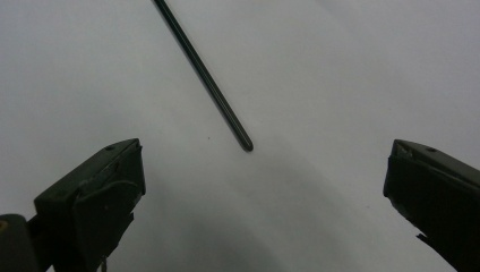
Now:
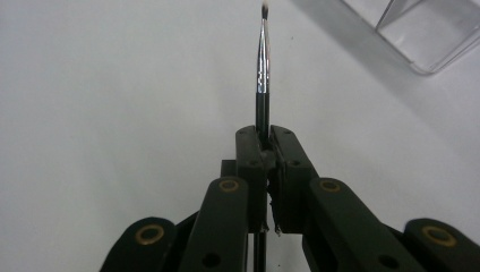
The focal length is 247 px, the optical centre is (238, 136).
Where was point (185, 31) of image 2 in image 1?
out of view
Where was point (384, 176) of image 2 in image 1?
[291, 54]
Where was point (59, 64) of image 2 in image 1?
out of view
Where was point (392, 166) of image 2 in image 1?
[297, 45]
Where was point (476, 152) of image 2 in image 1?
[360, 29]
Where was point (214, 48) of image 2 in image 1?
out of view
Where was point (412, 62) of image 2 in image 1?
out of view
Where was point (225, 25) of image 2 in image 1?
out of view
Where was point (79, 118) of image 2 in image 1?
out of view
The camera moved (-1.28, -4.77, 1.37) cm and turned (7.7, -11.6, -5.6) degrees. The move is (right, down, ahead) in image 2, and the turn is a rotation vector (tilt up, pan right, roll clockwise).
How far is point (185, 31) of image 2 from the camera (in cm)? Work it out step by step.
Same point in image 1: out of view, so can't triangulate
Depth ≈ 18.4 cm
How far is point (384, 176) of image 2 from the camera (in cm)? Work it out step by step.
Same point in image 1: (291, 54)
Lens distortion: small
With the camera's turn undone = (291, 54) rotated by (-7.7, 11.6, 5.6) degrees = (350, 93)
Parallax in y = 93 - 176 = -83 px
Pixels from centre = 93 - 136 = -43 px
Depth = (focal length * move down - pixels from centre * move ahead) / parallax = (247 * (-4.77) - (-43) * 1.37) / (-83) = (-1178.19 - (-58.91)) / (-83) = -1119.28 / (-83) = 13.5 cm
